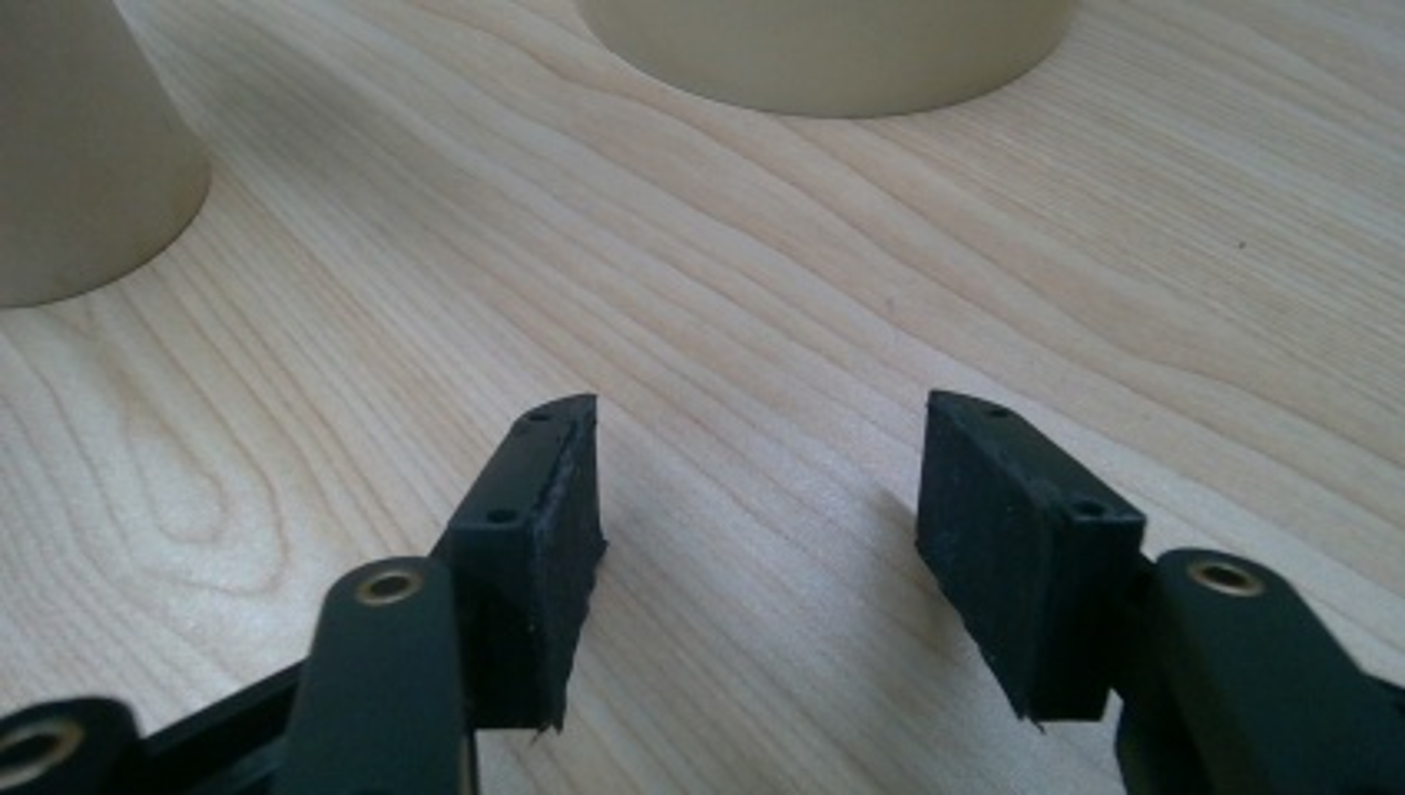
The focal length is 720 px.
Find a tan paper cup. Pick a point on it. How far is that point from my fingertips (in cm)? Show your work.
Where the fingertips would meet: pixel (758, 439), depth ≈ 11.2 cm
Tan paper cup: pixel (793, 57), depth ≈ 14.7 cm
Ahead = object depth − fingertip depth = 14.7 − 11.2 = 3.5 cm
Right of the fingertips ≈ 1.0 cm
Down from the fingertips ≈ -7.6 cm
Total distance = √(ahead² + right² + down²) = √(3.5² + 1.0² + (-7.6)²) = 8.4 cm
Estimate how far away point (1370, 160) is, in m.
0.151
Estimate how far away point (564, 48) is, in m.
0.173
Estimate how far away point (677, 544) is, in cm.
10.8
